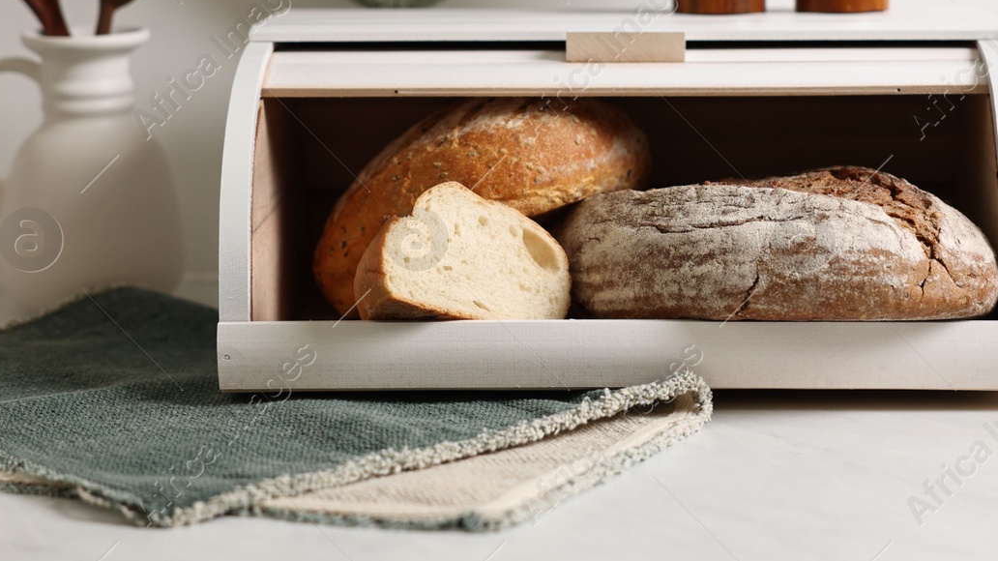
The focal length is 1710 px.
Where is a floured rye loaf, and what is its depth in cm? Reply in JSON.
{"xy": [778, 252], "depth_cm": 78.3}
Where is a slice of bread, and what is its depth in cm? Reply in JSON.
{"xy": [461, 263], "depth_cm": 80.5}
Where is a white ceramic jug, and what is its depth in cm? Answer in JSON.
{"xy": [79, 178], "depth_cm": 93.5}
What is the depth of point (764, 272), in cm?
78.3
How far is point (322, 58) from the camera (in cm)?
83.8
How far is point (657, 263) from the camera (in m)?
0.794
